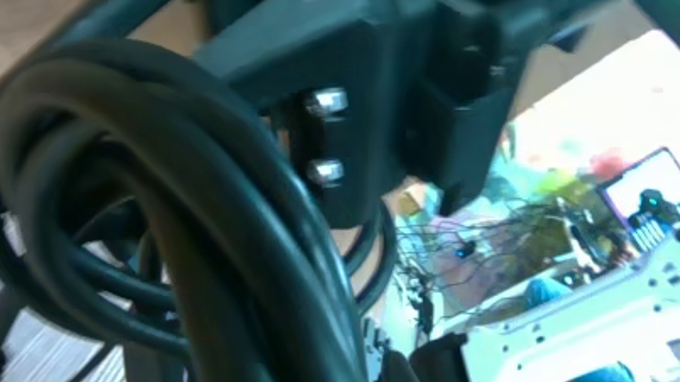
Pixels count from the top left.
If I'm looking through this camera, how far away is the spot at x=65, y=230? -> 0.10 m
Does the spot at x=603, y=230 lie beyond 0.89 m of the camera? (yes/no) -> yes
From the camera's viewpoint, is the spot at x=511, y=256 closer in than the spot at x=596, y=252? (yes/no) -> no
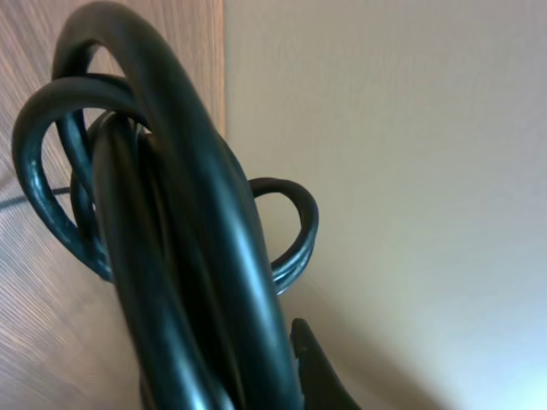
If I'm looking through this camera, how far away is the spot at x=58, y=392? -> 0.50 m
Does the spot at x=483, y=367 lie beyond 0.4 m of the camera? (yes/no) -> yes
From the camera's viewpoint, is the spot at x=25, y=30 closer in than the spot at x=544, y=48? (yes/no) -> yes
